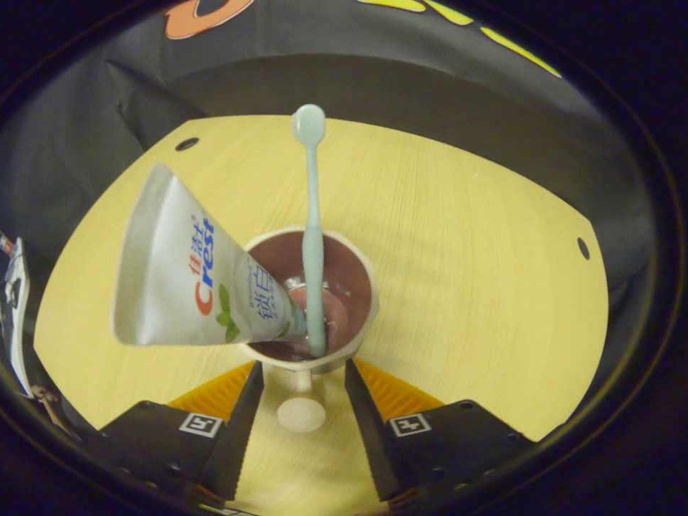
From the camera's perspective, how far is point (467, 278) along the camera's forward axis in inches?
8.74

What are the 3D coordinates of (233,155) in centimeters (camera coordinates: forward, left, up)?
(31.8, 17.7, 19.8)

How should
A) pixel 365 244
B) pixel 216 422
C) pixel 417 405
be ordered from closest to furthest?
1. pixel 216 422
2. pixel 417 405
3. pixel 365 244

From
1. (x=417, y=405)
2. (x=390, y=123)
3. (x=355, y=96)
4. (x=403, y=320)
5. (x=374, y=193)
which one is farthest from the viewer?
(x=390, y=123)

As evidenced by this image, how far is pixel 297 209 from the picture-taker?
252 mm

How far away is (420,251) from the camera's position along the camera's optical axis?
0.235 metres

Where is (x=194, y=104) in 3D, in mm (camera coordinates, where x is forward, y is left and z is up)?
(357, 348, 452)

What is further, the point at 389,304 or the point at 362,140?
the point at 362,140

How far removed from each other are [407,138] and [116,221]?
549 millimetres

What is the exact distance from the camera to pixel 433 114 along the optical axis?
1.023 ft

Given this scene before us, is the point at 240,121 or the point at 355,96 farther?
the point at 240,121

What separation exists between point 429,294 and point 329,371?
4.76 inches

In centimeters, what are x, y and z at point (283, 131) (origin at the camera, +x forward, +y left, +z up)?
(35.5, 10.1, 26.7)

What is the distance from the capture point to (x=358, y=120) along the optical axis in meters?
0.374

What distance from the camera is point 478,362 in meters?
0.175

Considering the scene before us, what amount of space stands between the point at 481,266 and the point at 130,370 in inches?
16.61

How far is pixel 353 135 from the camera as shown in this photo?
0.350m

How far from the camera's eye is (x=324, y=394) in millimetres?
160

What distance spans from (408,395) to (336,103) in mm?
480

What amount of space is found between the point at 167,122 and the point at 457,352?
2.784 feet

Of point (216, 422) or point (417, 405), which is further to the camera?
point (417, 405)

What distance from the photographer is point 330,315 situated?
0.190 meters

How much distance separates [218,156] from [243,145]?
48 millimetres
